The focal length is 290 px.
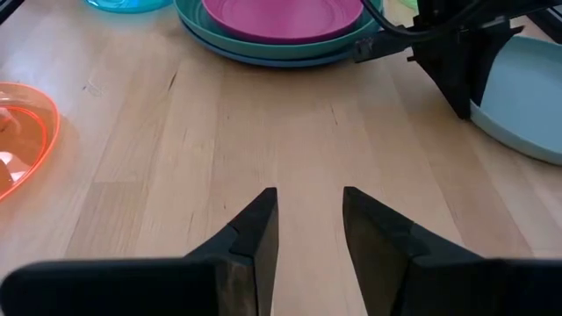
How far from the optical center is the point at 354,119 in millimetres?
277

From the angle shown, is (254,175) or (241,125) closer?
(254,175)

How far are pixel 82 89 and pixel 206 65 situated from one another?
12.8 cm

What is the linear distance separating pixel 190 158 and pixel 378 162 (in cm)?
16.1

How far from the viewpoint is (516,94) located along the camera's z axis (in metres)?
0.302

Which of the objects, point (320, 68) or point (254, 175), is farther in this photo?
point (320, 68)

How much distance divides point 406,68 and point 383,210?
298 mm

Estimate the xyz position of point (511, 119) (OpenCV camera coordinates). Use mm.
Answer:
(229, -39, 281)

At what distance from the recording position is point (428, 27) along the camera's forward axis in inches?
10.13

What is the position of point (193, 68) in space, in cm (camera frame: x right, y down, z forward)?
(-9.7, -10.2, 31.8)

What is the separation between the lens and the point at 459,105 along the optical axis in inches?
10.71

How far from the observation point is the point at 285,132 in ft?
0.866

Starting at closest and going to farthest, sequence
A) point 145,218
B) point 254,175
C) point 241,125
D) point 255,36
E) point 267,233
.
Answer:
1. point 267,233
2. point 145,218
3. point 254,175
4. point 241,125
5. point 255,36

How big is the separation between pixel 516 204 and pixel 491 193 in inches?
0.76

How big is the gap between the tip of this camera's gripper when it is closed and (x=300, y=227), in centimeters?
10.6

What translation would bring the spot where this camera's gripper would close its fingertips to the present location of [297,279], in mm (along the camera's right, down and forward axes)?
(0, 61, 79)

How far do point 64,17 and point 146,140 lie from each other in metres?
0.270

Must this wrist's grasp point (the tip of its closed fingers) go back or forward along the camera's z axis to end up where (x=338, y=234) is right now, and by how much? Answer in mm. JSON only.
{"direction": "forward", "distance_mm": 98}

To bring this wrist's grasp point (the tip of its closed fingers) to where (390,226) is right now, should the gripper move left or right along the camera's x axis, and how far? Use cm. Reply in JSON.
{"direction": "right", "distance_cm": 1.7}

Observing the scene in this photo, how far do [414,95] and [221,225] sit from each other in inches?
9.33

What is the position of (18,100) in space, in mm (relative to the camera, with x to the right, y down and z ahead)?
(-247, -55, 266)

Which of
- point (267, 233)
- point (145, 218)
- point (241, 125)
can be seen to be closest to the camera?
point (267, 233)

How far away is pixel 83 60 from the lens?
32.0cm

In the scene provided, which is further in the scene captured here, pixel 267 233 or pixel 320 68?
pixel 320 68

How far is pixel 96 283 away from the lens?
3.6 centimetres

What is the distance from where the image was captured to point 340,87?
0.305 metres

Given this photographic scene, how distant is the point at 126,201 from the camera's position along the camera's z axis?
0.713 feet
